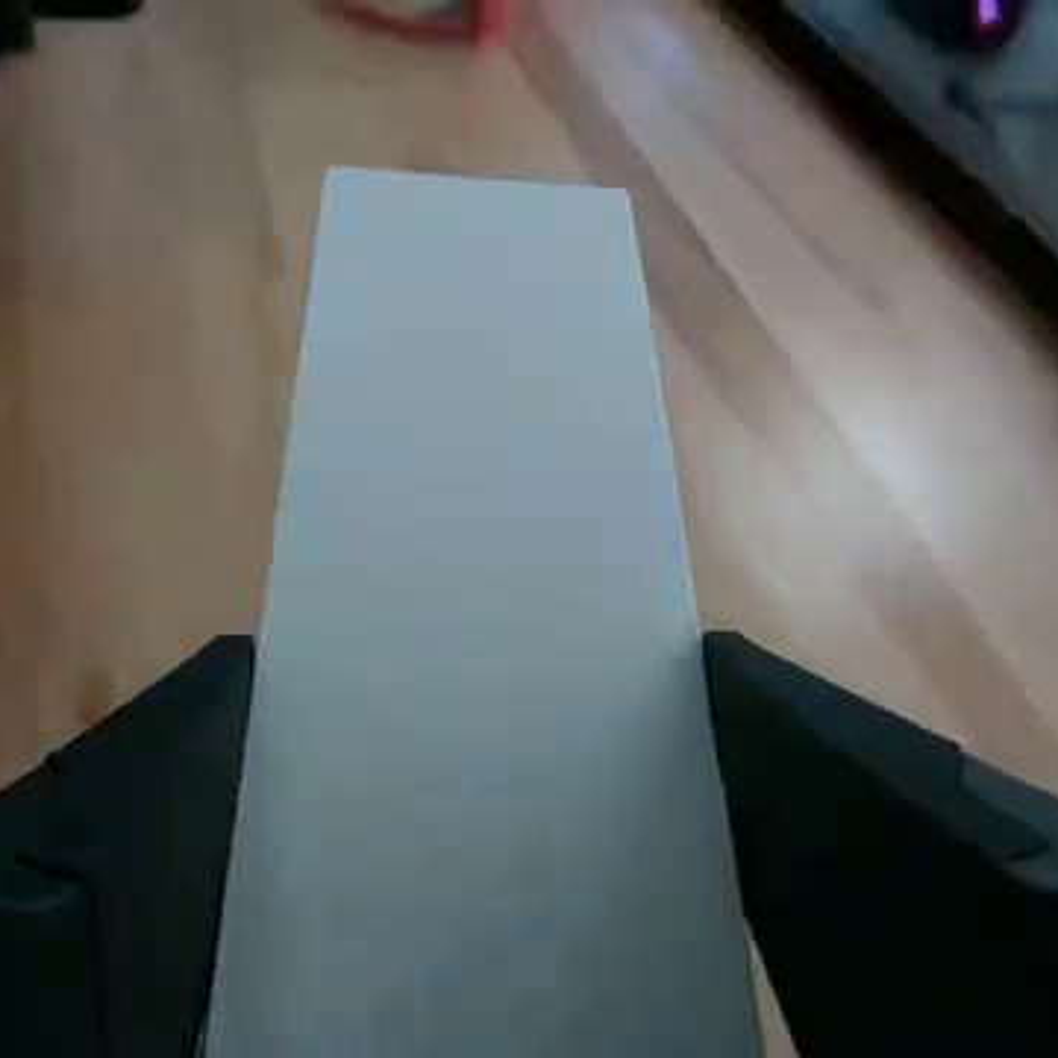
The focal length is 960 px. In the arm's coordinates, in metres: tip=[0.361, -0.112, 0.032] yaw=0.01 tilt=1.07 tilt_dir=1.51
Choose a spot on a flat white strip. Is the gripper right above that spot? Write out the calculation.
Flat white strip: pixel (474, 442)
Spot straight below the gripper: (507, 691)
Offset right in the picture ≈ -0.007 m
Offset up in the picture ≈ 0.020 m
Picture right, in the arm's axes = (cos(yaw), sin(yaw)) = (cos(0.01), sin(0.01)) = (1.000, 0.010)
Picture up, in the arm's axes = (-sin(yaw), cos(yaw)) = (-0.010, 1.000)
Move = offset right × picture right + offset up × picture up = -0.007 × (1.000, 0.010) + 0.020 × (-0.010, 1.000) = (-0.007, 0.020) m
Target = tip + move = (0.361, -0.112) + (-0.007, 0.020) = (0.354, -0.092) m
Length of the move = √((-0.007)² + 0.020²) = 0.021 m
Lined up (within 0.02 m)? 0.021 ≥ 0.02, so no
